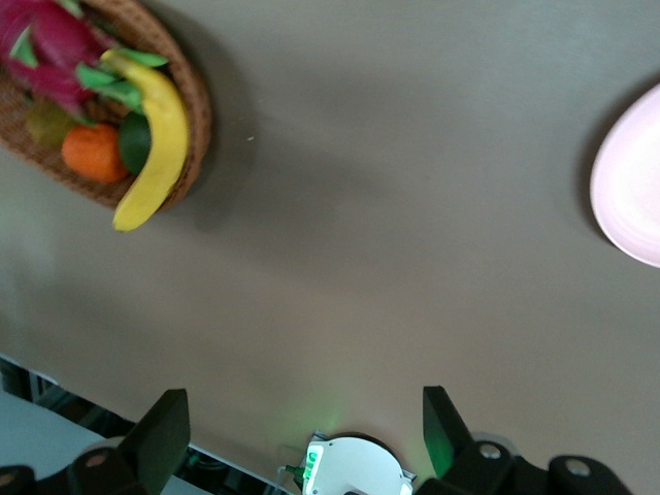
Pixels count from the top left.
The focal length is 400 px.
- the long yellow banana distance (gripper tips): 336 mm
- the pink plate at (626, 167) left or right of hand: right
- TCP advance needed to reach the pink plate: 228 mm
